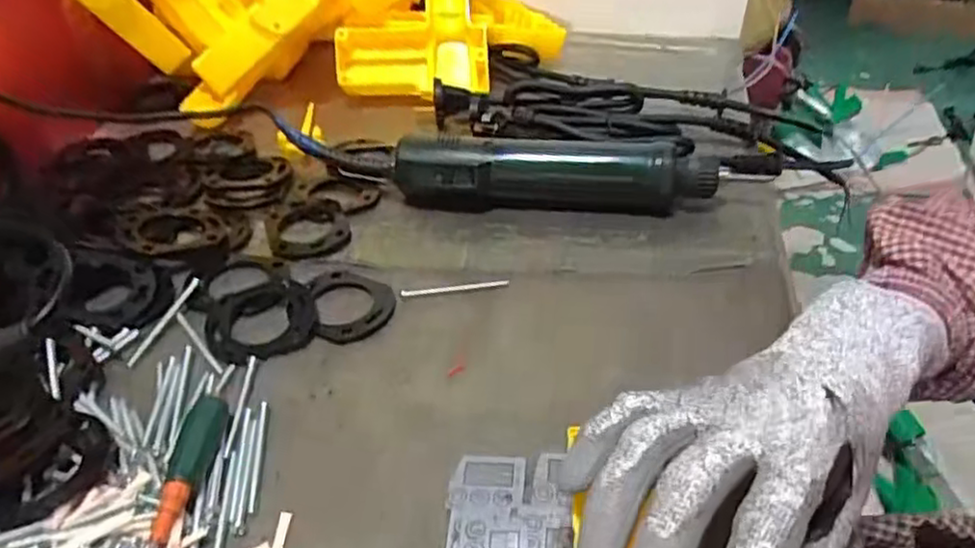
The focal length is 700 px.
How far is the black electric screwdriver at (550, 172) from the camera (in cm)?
46.8
